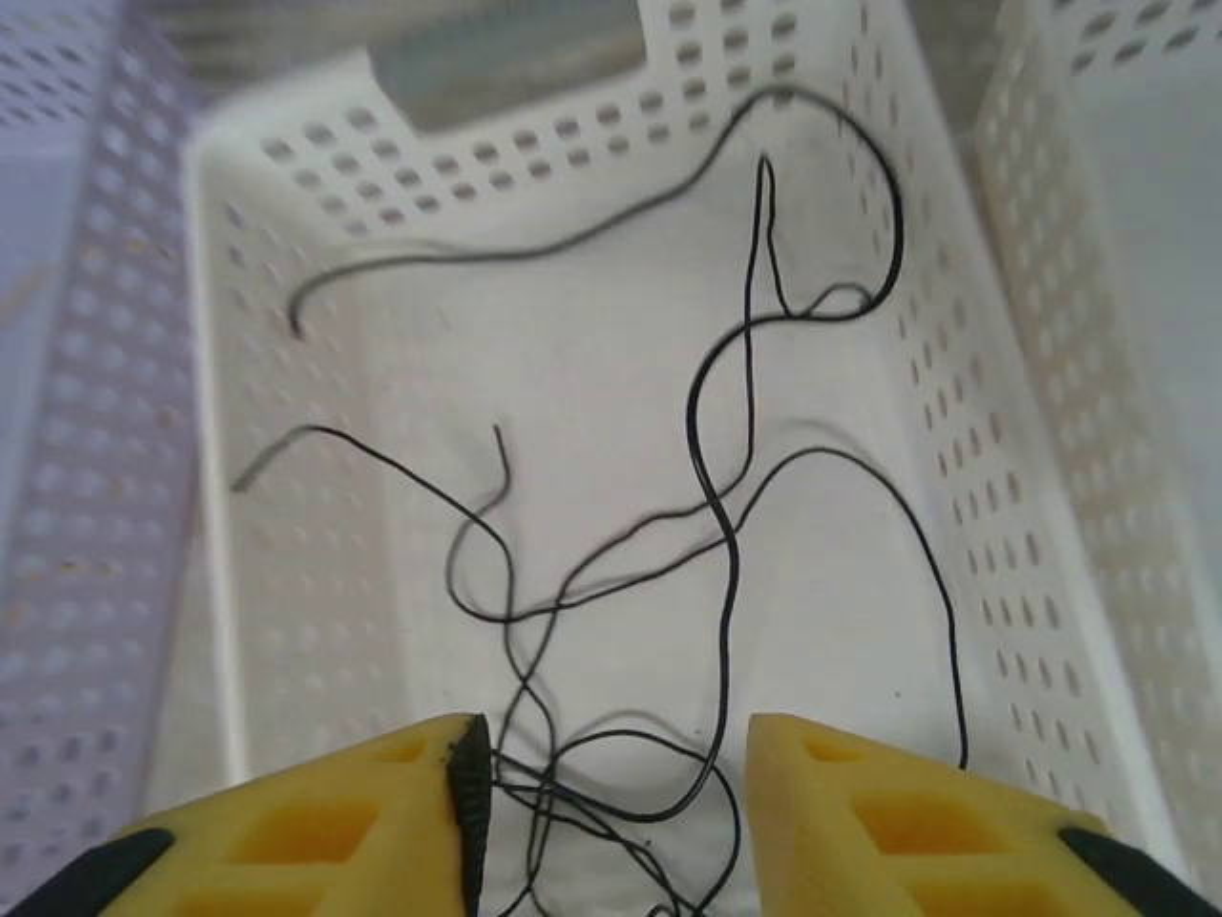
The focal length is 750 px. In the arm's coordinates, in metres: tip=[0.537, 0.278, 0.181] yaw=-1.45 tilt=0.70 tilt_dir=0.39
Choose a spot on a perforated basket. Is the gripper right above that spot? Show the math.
Perforated basket: pixel (96, 106)
Where the gripper would land: (721, 679)
Offset right in the image ≈ -0.187 m
Offset up in the image ≈ 0.183 m
Image right, in the arm's axes = (cos(yaw), sin(yaw)) = (cos(-1.45), sin(-1.45)) = (0.121, -0.993)
Image up, in the arm's axes = (-sin(yaw), cos(yaw)) = (0.993, 0.121)
Move = offset right · image right + offset up · image up = -0.187 · (0.121, -0.993) + 0.183 · (0.993, 0.121) = (0.159, 0.208) m
Target = tip + move = (0.537, 0.278) + (0.159, 0.208) = (0.696, 0.486) m
Length of the move = √(0.159² + 0.208²) = 0.262 m
Lined up (within 0.02 m)? 0.262 ≥ 0.02, so no
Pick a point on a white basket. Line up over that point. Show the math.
White basket: pixel (346, 644)
Where the gripper would land: (721, 679)
Offset right in the image ≈ -0.115 m
Offset up in the image ≈ 0.012 m
Image right, in the arm's axes = (cos(yaw), sin(yaw)) = (cos(-1.45), sin(-1.45)) = (0.121, -0.993)
Image up, in the arm's axes = (-sin(yaw), cos(yaw)) = (0.993, 0.121)
Move = offset right · image right + offset up · image up = -0.115 · (0.121, -0.993) + 0.012 · (0.993, 0.121) = (-0.002, 0.116) m
Target = tip + move = (0.537, 0.278) + (-0.002, 0.116) = (0.535, 0.394) m
Length of the move = √((-0.002)² + 0.116²) = 0.116 m
Lined up before moving (within 0.02 m)? 0.116 ≥ 0.02, so no
